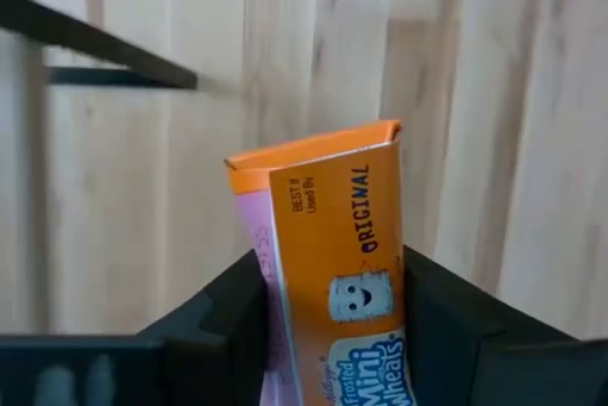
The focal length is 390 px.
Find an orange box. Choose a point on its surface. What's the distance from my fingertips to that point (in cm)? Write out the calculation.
Where the fingertips would meet: at (335, 262), depth ≈ 11.0 cm
Orange box: at (314, 185), depth ≈ 7.6 cm
Forward = object depth - fingertip depth = 7.6 - 11.0 = -3.4 cm
Right of the fingertips ≈ -0.7 cm
Down from the fingertips ≈ -2.1 cm
Straight-line distance = √(forward² + right² + down²) = √((-3.4)² + (-0.7)² + (-2.1)²) = 4.1 cm
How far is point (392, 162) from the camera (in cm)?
7.6
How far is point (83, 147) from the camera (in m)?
0.25
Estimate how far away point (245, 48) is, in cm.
23.5
